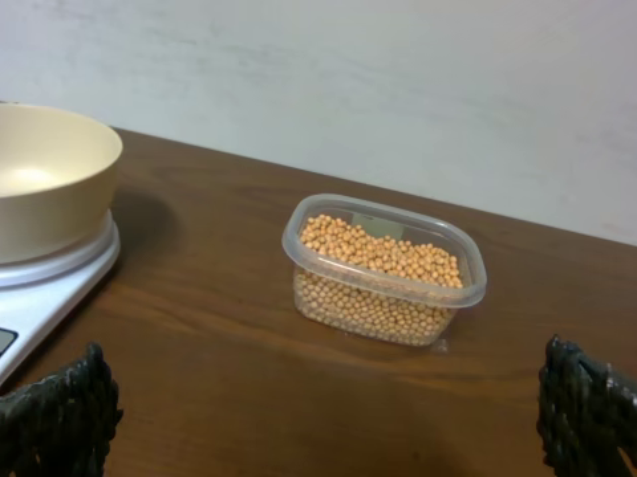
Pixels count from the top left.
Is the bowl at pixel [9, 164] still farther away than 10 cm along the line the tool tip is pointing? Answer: yes
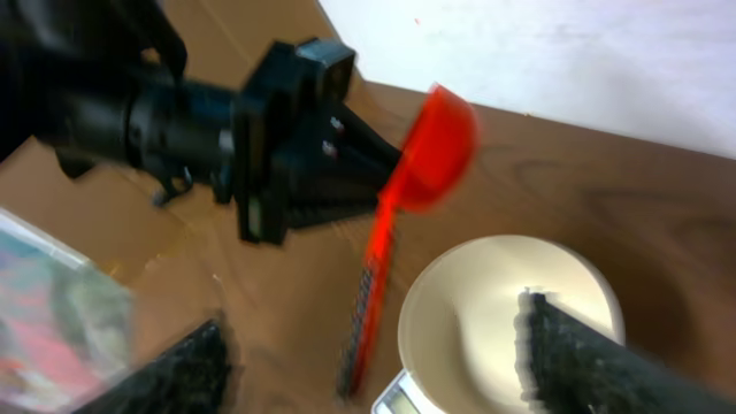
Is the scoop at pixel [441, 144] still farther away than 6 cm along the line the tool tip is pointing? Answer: yes
